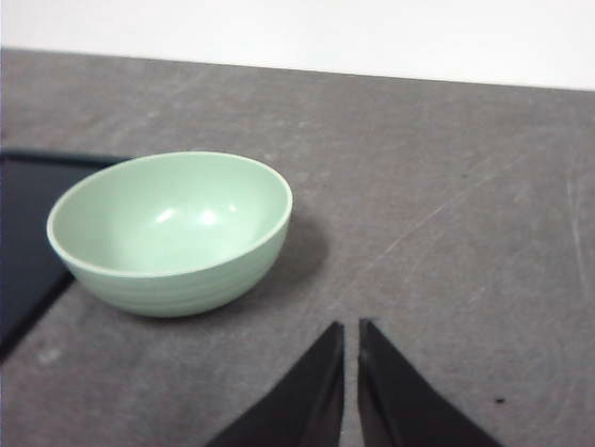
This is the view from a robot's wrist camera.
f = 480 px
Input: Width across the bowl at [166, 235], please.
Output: Maybe 125 mm.
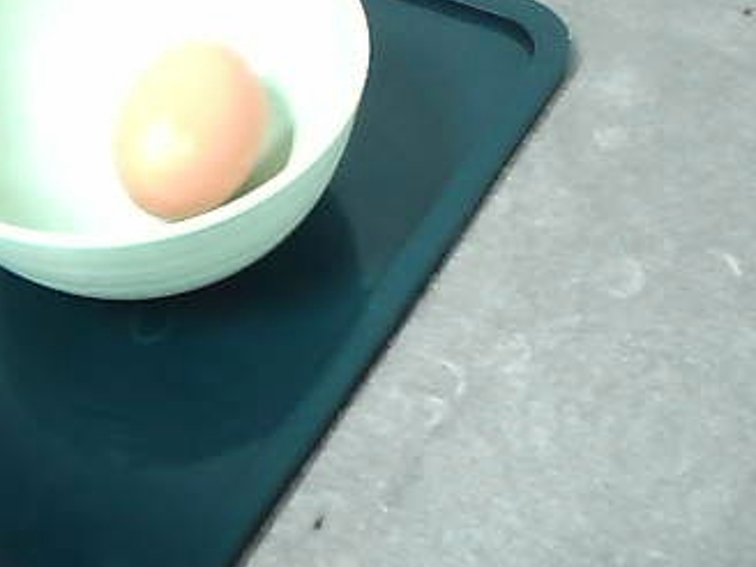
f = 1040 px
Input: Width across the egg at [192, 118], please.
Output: Maybe 42 mm.
